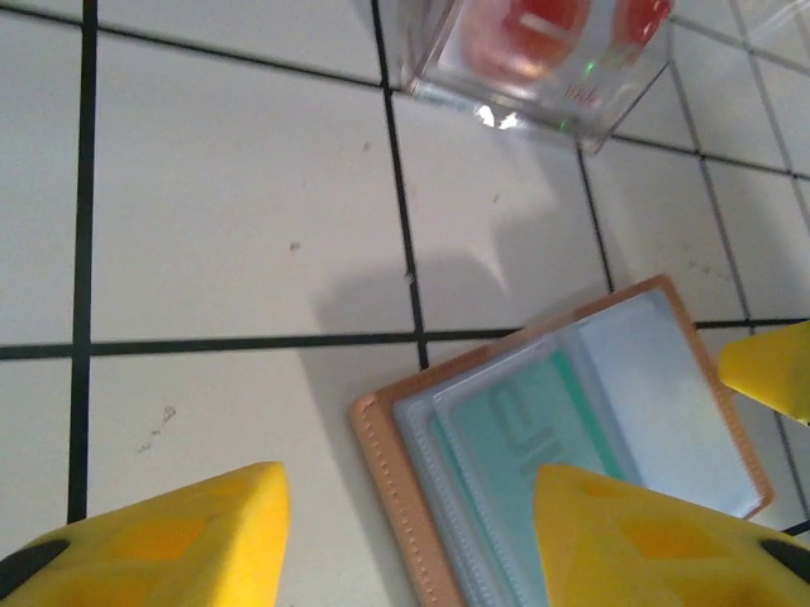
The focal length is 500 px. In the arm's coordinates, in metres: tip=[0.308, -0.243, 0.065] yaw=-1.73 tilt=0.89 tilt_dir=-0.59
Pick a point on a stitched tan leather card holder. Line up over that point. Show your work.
Stitched tan leather card holder: at (380, 468)
Going straight down, the gripper lands at: (312, 483)
Gap right in the picture ≈ 0.019 m
Gap up in the picture ≈ 0.004 m
Picture right, in the arm's axes = (cos(yaw), sin(yaw)) = (cos(-1.73), sin(-1.73)) = (-0.159, -0.987)
Picture up, in the arm's axes = (-sin(yaw), cos(yaw)) = (0.987, -0.159)
Move = gap right × picture right + gap up × picture up = 0.019 × (-0.159, -0.987) + 0.004 × (0.987, -0.159) = (0.001, -0.019) m
Target = tip + move = (0.308, -0.243) + (0.001, -0.019) = (0.309, -0.262) m
Length of the move = √(0.001² + (-0.019)²) = 0.019 m
Lined up already (within 0.02 m)? 0.019 < 0.02, so yes
